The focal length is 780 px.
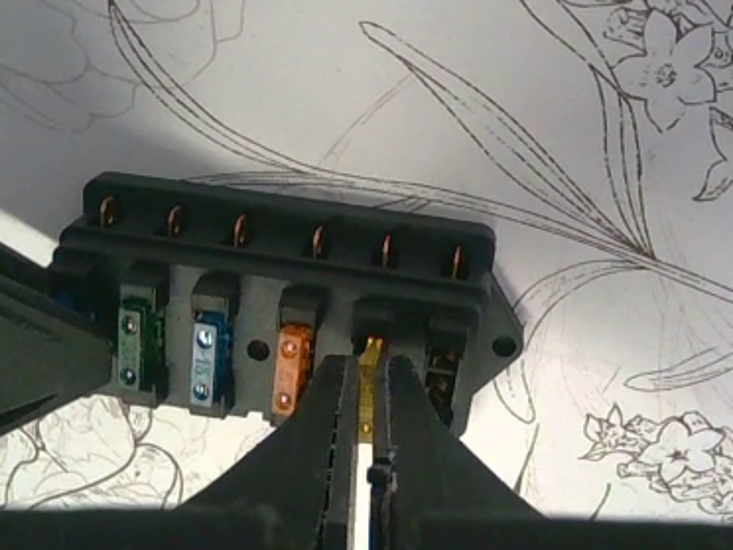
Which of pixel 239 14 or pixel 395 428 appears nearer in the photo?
pixel 395 428

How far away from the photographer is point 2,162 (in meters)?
0.184

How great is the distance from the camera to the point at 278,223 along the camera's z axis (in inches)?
6.79

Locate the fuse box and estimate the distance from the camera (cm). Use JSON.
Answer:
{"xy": [272, 247], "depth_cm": 17.0}

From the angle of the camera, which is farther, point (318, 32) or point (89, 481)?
point (89, 481)

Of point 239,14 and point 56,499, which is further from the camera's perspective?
point 56,499

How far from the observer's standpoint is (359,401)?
0.375ft

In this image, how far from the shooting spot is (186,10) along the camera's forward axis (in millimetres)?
167

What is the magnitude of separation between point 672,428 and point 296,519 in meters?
0.144

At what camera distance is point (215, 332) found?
16.0 centimetres

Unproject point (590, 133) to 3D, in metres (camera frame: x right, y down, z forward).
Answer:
(0.048, -0.031, 0.166)

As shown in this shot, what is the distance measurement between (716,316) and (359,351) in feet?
0.278

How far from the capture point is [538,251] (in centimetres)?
17.7

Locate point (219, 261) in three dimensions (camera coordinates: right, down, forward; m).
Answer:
(-0.031, -0.003, 0.164)

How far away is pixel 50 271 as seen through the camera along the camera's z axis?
0.532 feet

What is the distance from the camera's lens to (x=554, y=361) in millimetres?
187

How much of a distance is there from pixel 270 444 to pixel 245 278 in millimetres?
70

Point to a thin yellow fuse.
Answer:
(365, 371)

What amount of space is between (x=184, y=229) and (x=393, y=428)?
0.090 m
